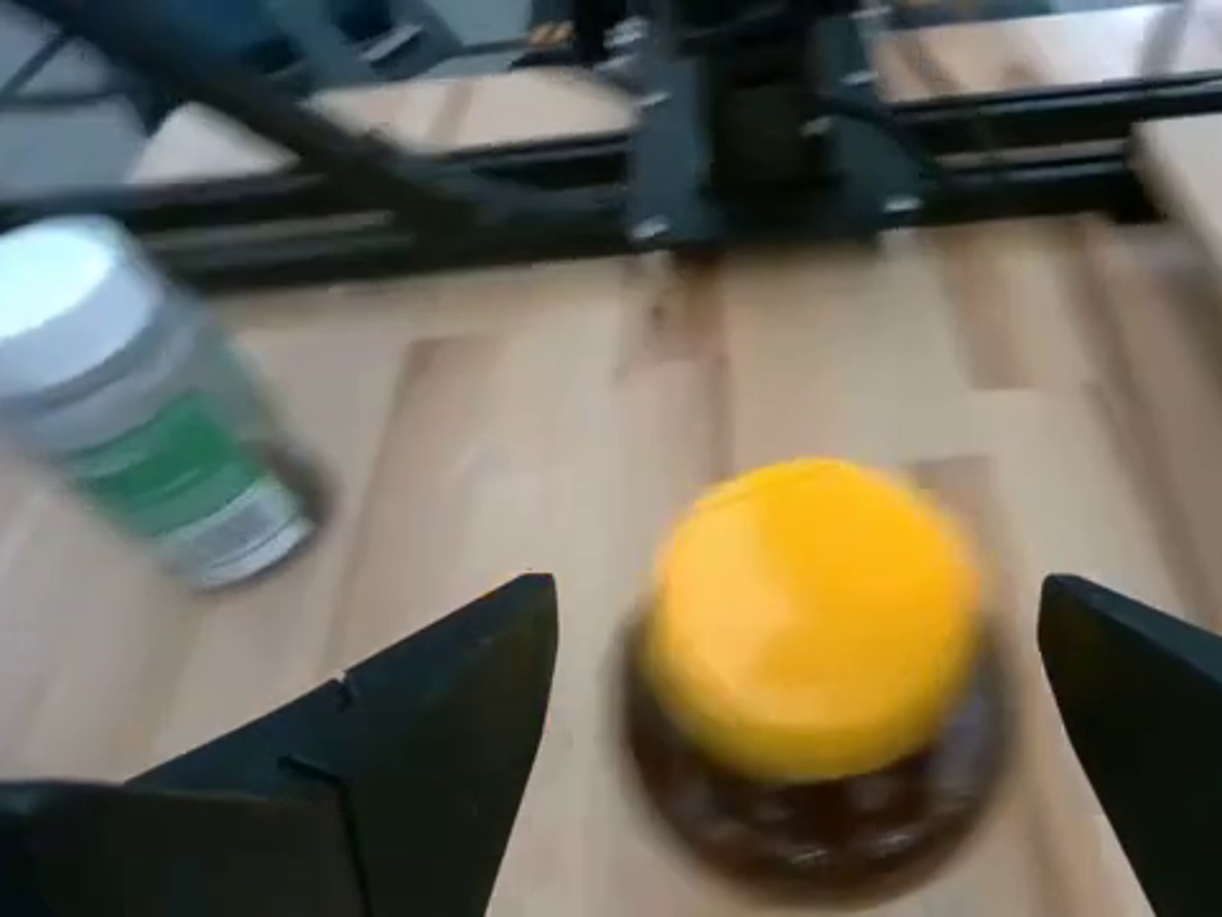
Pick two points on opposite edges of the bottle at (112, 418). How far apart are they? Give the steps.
True size ≈ 5.9 cm
Opposite edges: (60, 473), (209, 319)
Size in the image = √((209 - 60)² + (473 - 319)²) = 214 px
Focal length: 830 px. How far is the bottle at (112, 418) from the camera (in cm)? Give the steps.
Distance from the camera = focal length · true size / size in the image = 830 · 5.9 / 214 = 22.9 cm
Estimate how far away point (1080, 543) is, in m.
0.274
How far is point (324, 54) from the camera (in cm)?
111.9
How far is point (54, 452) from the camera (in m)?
0.229
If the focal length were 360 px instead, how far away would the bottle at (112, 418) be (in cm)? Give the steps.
Distance from the camera = focal length · true size / size in the image = 360 · 5.9 / 214 = 9.9 cm
